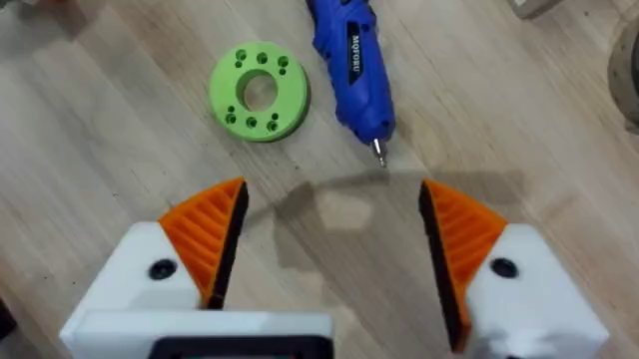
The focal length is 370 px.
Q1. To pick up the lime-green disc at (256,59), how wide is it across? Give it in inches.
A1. 3.5 inches.

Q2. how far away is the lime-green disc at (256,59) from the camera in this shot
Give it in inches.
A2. 12.7 inches.

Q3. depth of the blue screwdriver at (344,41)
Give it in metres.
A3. 0.294 metres.

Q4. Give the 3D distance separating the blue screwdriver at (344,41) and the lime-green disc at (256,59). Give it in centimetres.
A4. 8.2 centimetres.

